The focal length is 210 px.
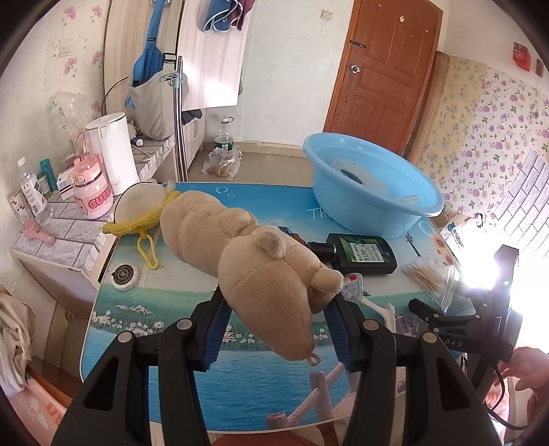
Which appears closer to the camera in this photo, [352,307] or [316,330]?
[352,307]

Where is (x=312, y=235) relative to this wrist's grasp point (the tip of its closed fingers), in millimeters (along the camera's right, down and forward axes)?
(53, -26, 165)

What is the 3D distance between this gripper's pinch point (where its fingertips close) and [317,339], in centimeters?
10.0

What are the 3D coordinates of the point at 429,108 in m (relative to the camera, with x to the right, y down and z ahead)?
(1.392, -1.094, 1.286)

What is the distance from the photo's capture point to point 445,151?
1.279 metres

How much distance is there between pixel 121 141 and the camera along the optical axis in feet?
1.299

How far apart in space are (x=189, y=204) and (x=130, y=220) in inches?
5.71

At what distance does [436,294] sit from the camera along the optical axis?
23.3 cm

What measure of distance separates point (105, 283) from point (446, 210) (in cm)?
200.0

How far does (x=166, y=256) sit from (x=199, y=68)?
935 mm

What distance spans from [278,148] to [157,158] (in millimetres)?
1184

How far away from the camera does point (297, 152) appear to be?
1743 mm

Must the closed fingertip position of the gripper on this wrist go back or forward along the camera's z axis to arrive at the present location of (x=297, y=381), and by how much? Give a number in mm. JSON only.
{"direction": "forward", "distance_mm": 20}

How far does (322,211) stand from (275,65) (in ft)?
4.789

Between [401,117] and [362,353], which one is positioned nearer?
[362,353]

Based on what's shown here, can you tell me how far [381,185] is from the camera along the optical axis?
0.339 m

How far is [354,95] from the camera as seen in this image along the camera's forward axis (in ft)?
4.552

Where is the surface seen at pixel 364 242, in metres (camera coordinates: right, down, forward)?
(0.121, 0.017, 0.268)

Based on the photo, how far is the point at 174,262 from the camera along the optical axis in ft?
0.746

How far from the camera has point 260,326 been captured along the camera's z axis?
82 millimetres

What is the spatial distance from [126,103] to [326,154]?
92.3 centimetres

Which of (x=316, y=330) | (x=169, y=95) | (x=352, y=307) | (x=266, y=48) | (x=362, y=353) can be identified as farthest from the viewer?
(x=266, y=48)

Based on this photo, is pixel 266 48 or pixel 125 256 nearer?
pixel 125 256

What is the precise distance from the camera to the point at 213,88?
833 millimetres

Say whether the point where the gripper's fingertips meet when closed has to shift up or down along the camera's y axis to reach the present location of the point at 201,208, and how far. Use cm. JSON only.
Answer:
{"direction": "up", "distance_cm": 4.7}

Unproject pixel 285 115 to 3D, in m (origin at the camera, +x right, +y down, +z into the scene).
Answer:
(0.082, -0.915, 1.511)

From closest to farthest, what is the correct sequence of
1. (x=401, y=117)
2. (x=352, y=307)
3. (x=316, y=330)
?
(x=352, y=307) → (x=316, y=330) → (x=401, y=117)
